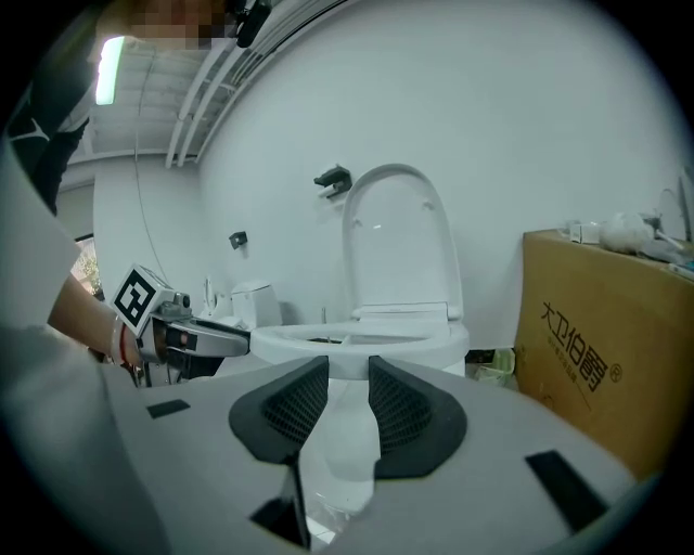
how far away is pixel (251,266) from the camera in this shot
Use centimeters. approx. 143.0cm
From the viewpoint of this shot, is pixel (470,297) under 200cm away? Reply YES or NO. YES
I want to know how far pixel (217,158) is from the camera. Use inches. approx. 53.3in
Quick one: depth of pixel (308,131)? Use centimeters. approx. 79.3cm
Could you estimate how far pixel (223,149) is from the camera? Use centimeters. approx. 125.0cm
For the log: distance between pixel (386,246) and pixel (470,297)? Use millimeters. approx. 485mm
